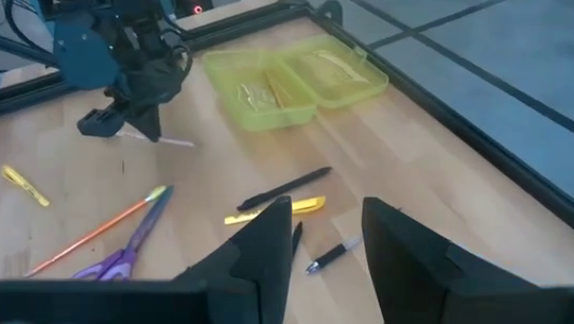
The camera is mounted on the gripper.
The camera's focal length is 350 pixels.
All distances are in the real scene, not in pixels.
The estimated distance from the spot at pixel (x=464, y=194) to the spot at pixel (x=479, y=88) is 186.3 cm.
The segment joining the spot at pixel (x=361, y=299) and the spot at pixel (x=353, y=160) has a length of 20.6 cm.
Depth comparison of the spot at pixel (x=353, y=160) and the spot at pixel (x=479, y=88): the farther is the spot at pixel (x=479, y=88).
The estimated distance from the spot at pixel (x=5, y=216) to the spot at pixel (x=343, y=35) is 68.3 cm.
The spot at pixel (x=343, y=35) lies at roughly 74.0 cm from the camera.
